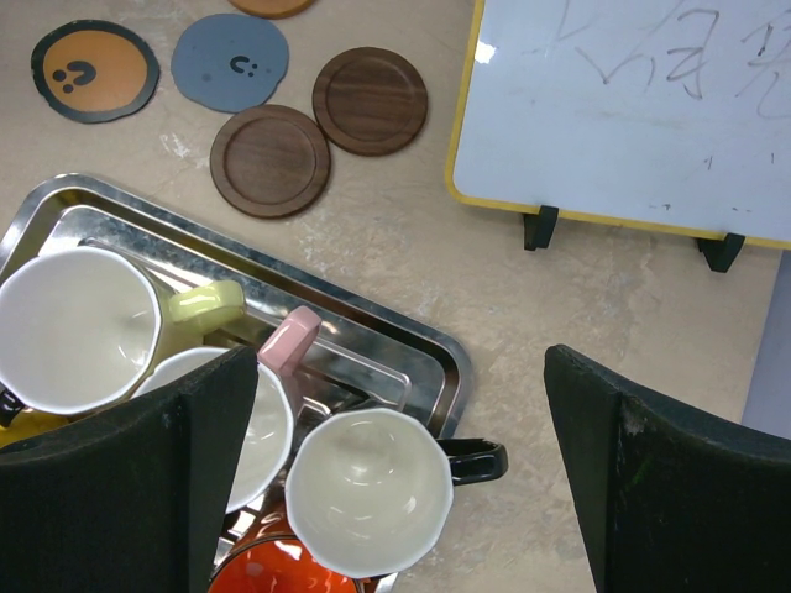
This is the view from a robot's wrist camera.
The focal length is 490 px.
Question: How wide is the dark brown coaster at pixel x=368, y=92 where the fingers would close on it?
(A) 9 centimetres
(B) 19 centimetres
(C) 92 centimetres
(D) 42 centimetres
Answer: A

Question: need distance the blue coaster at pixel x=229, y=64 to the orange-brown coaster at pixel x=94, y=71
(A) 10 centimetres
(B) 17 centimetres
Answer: A

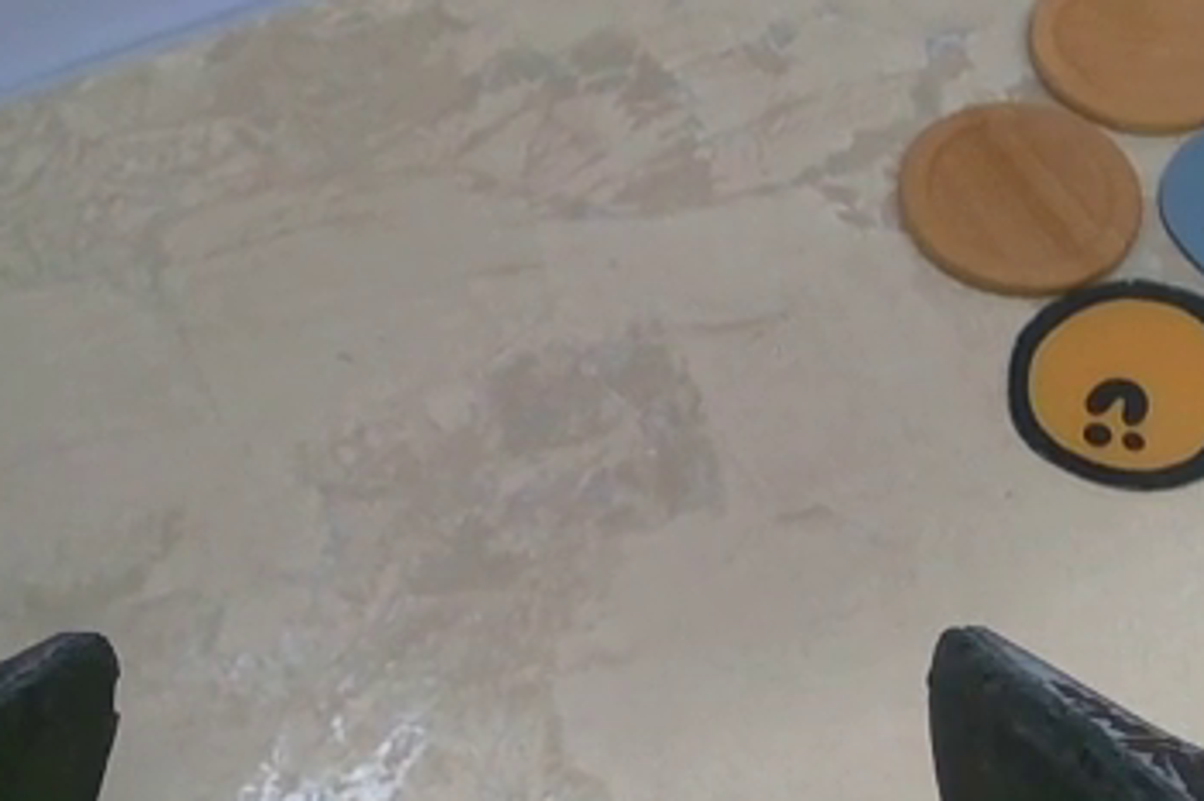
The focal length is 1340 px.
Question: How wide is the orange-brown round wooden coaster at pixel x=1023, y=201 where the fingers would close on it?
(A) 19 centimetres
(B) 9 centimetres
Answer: B

